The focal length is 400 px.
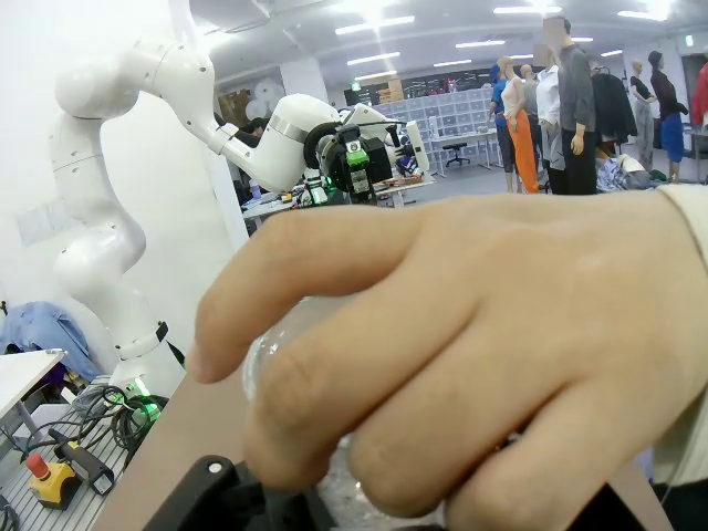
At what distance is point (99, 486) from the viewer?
21.43 inches

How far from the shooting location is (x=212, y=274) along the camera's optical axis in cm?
187.8

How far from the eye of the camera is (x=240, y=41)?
406.7cm

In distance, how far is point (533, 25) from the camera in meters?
4.444

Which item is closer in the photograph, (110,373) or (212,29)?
(110,373)

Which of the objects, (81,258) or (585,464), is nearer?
(585,464)

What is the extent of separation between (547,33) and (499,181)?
2.600 meters

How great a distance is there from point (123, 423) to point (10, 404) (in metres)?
0.414

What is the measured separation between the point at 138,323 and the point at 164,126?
48.61 inches

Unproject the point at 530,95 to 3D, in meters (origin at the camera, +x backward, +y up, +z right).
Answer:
(-3.455, 1.817, 1.828)

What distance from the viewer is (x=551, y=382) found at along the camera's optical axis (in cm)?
7.2

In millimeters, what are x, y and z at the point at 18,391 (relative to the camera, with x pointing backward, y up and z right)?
(-775, -297, -863)

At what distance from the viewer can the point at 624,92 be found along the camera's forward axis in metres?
3.043

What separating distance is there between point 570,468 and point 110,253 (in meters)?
0.781

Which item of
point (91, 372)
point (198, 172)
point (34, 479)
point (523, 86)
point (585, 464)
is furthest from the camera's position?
point (523, 86)

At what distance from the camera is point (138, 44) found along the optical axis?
553 millimetres

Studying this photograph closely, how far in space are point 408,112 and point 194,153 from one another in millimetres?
4140

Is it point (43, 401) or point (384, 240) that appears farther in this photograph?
point (43, 401)

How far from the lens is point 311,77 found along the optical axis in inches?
197.11

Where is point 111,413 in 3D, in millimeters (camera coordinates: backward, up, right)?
(-690, -274, -477)

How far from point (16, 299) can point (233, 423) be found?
2.492 meters

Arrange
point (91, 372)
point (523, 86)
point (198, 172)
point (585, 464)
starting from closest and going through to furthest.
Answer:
point (585, 464), point (198, 172), point (91, 372), point (523, 86)

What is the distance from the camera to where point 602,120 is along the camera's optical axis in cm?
317.5
